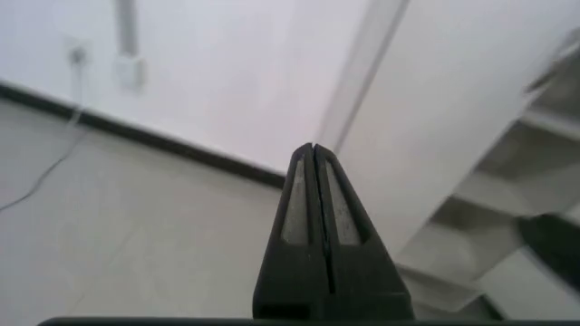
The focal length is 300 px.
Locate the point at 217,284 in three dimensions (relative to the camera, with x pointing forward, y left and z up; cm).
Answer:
(75.6, 18.3, -30.1)

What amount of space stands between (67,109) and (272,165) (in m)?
0.721

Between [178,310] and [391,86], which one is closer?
[391,86]

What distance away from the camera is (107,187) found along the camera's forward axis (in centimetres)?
87.4

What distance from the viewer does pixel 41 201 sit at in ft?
2.631

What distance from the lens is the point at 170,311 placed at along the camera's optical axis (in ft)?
2.252

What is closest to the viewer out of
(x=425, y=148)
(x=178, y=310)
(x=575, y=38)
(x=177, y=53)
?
(x=575, y=38)

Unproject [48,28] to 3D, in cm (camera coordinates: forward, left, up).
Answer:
(84.8, 69.4, 40.4)

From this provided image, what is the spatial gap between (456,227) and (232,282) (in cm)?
67.6

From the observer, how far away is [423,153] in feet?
1.869

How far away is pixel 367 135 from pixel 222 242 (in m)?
0.517

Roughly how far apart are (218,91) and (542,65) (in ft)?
2.432

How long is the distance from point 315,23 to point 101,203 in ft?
2.511

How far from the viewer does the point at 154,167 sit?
95.7 cm

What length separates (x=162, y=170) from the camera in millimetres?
959

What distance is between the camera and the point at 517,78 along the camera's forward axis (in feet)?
1.519

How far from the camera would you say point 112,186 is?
881 mm

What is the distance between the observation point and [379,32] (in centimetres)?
44.8

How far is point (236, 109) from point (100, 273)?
1.842 feet

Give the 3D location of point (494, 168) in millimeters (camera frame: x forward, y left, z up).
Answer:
(784, -553, -3)

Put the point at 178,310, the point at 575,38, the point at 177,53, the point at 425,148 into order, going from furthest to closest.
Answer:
the point at 177,53, the point at 178,310, the point at 425,148, the point at 575,38

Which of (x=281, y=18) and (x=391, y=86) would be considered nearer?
(x=391, y=86)

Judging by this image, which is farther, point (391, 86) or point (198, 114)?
point (198, 114)
